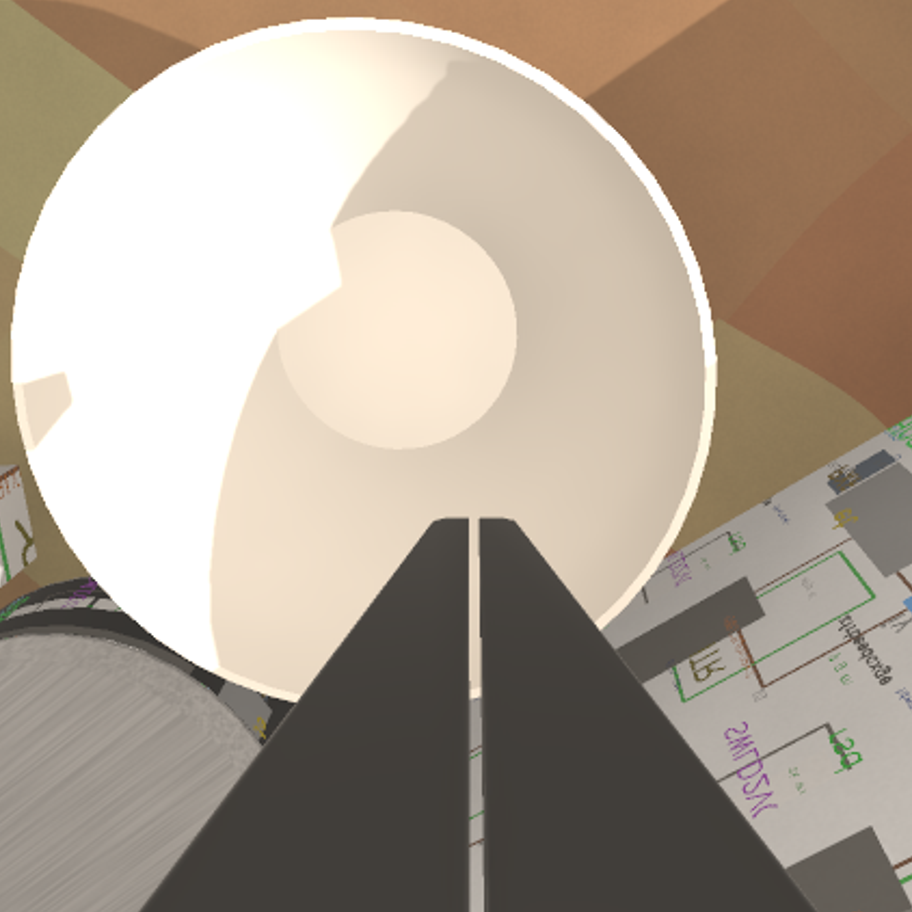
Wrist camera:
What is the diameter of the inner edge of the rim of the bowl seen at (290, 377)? 10.1 centimetres
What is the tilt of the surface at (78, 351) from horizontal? 65 deg
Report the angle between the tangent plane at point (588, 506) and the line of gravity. 29 deg
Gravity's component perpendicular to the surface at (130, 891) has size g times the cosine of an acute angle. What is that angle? 0 deg
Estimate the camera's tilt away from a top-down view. 18 deg
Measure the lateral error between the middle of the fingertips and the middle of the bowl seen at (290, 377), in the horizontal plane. 2.1 centimetres
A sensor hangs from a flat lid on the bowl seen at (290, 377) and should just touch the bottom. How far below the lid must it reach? 4.8 centimetres
